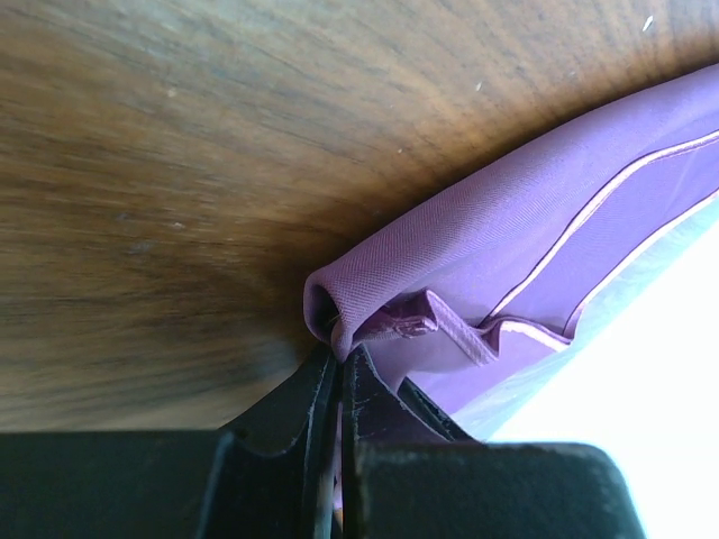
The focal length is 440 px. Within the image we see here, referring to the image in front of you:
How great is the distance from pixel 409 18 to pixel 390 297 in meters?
0.065

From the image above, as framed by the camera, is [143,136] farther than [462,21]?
No

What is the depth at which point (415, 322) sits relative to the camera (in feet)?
0.439

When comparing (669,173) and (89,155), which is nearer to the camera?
(89,155)

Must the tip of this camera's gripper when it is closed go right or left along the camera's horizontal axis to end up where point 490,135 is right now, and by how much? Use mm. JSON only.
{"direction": "right", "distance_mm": 43}

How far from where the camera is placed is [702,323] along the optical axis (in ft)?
1.857

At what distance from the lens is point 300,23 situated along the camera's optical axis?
70 mm

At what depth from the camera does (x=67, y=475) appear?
0.103 ft

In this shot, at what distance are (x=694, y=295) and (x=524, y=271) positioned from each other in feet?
1.740

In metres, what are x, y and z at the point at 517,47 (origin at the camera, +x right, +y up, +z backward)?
(0.036, 0.054, -0.104)

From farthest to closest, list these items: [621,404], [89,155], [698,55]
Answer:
[621,404], [698,55], [89,155]

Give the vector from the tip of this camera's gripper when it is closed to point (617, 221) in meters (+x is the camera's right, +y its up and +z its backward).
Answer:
(0.139, 0.051, -0.079)

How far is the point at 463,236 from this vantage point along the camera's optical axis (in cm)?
11.8

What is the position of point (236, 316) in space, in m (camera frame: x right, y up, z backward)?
(-0.033, -0.011, -0.111)

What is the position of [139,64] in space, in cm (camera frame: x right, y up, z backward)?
(-3.2, 2.9, -6.1)

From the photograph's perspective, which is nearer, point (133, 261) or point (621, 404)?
point (133, 261)

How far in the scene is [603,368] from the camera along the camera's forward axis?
63.9cm

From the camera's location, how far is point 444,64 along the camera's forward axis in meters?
0.094

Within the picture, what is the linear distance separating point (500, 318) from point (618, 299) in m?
0.352

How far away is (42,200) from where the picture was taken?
0.214 ft

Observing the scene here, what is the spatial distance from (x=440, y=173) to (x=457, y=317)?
63 millimetres

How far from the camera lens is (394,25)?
0.263ft

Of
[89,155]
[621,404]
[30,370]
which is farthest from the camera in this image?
[621,404]

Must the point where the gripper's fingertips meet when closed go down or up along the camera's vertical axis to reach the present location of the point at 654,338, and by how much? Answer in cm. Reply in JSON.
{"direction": "down", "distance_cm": 6.6}

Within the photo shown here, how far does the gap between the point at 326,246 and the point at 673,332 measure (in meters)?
0.641

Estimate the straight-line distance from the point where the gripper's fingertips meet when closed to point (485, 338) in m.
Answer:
0.076

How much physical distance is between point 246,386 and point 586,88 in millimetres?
142
